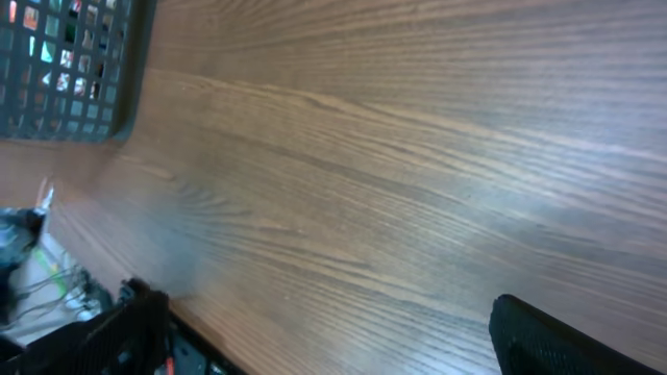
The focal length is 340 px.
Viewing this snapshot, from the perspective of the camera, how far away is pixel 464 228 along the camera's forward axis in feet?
1.007

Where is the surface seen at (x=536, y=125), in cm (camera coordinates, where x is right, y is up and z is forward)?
(17.2, 5.1, 28.0)

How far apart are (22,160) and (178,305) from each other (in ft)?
2.541

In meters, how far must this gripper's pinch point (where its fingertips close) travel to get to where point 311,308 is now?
0.318

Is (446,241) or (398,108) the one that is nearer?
(446,241)

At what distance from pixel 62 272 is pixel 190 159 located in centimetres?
51.5

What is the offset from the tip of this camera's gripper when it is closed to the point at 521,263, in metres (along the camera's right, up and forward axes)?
(0.160, -0.030, 0.186)

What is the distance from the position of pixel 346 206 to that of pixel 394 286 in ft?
0.320

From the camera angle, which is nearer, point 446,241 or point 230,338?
point 446,241

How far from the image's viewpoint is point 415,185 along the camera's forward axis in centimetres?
33.3

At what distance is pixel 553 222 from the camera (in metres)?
0.270

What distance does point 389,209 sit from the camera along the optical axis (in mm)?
347

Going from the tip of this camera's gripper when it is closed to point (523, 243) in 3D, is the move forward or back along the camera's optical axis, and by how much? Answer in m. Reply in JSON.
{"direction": "forward", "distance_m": 0.186}

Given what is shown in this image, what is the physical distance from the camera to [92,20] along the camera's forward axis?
515 mm

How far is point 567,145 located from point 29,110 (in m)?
0.663

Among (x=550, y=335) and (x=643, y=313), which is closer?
(x=550, y=335)

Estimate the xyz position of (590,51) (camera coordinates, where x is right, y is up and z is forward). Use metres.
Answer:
(0.204, 0.106, 0.263)

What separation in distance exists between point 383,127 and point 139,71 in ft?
1.611

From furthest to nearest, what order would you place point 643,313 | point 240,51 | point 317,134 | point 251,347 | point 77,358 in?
point 240,51 → point 251,347 → point 317,134 → point 643,313 → point 77,358

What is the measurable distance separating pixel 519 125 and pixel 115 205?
684mm

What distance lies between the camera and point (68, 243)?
0.751m

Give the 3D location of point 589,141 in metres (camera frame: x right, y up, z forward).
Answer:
(0.201, 0.035, 0.260)

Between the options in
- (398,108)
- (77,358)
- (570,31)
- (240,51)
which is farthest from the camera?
(240,51)

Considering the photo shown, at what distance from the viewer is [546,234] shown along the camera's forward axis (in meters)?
0.272

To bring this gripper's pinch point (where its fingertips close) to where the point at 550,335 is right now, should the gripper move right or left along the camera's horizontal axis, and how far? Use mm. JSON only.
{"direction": "right", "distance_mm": 46}

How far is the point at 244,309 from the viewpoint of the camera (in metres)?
0.450

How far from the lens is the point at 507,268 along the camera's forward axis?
11.28 inches
